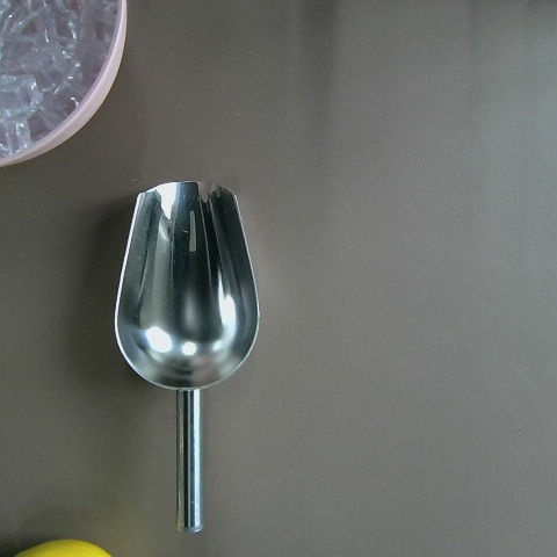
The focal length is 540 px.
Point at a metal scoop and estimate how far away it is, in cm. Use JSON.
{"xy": [187, 308], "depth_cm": 38.2}
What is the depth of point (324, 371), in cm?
40.8
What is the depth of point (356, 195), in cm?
40.0
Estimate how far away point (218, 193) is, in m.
0.38
